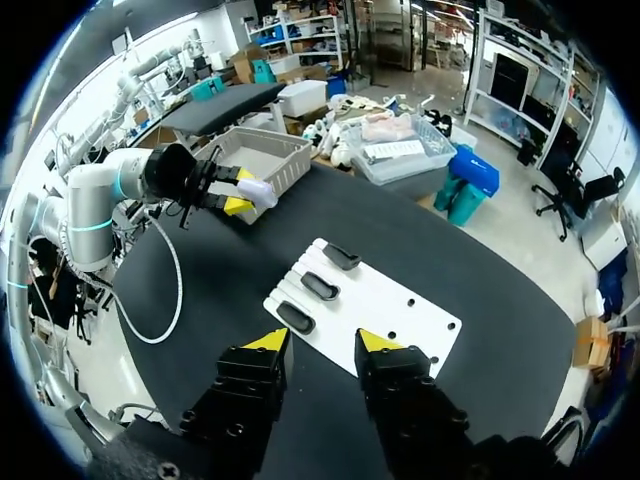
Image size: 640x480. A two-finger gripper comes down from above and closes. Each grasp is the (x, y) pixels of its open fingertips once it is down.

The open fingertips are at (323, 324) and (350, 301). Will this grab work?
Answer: No

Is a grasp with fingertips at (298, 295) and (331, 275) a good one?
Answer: Yes

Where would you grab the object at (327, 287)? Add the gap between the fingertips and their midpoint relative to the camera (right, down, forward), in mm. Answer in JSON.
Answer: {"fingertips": [[312, 302], [330, 278]], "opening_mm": 47, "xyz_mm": [-5, 62, 331]}

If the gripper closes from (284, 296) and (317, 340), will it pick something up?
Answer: Yes

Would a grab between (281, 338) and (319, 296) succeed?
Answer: No

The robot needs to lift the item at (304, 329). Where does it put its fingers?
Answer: [[288, 332], [307, 307]]

